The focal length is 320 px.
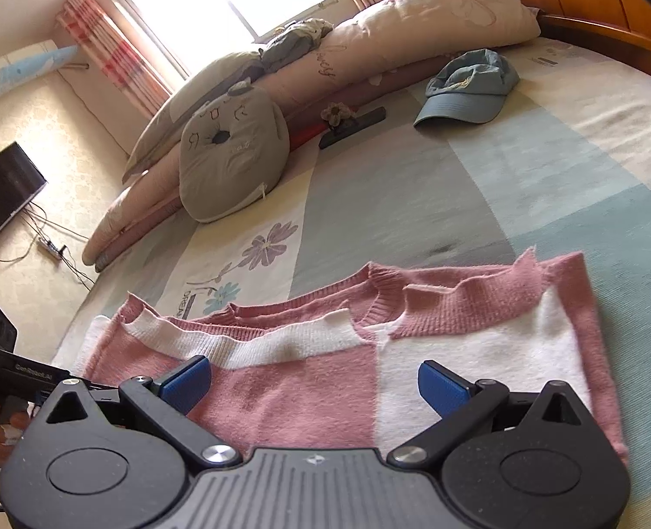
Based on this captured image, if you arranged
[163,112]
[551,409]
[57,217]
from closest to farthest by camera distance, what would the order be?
[551,409] → [163,112] → [57,217]

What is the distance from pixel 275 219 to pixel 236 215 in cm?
16.2

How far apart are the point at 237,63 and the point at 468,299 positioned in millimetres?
881

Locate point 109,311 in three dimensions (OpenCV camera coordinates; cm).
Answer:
(-61.3, 12.5, 76.7)

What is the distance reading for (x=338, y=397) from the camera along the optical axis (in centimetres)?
22.1

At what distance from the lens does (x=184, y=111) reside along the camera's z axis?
87.1cm

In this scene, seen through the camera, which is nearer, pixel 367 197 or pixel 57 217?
pixel 367 197

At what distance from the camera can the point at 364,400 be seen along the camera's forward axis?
0.21 m

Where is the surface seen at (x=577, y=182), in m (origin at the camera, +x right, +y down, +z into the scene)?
(0.260, -0.089, 0.251)

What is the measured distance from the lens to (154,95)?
2117 millimetres

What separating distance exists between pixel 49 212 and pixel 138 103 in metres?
1.24

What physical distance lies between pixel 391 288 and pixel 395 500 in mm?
247

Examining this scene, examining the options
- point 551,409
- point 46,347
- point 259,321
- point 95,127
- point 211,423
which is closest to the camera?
point 551,409

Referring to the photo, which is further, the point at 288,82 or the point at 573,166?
the point at 288,82

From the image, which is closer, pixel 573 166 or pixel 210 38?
pixel 573 166

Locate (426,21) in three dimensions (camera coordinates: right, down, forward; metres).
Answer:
(0.250, -0.598, 0.594)

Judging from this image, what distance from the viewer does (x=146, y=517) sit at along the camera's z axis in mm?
31

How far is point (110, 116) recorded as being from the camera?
7.038ft

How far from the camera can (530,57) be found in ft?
1.69

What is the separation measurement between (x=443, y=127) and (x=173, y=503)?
55.0cm

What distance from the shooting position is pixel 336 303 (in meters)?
0.32

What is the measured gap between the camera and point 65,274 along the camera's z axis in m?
1.55

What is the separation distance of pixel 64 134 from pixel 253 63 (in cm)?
210.7
